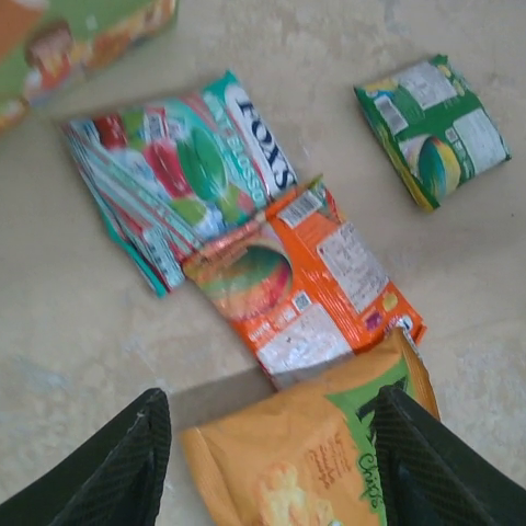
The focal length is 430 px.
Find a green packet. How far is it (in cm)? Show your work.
Pixel: (433, 133)
Endpoints: (399, 71), (466, 182)
Size in the image = √((466 − 399)² + (182 − 71)²) = 130 px
Physical size ≈ 12.4 cm
Depth = focal length × physical size ÷ size in the image = 430 × 12.4 ÷ 130 = 41.0 cm
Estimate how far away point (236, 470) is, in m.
0.24
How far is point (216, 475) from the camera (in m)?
0.24
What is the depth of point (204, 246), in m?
0.29
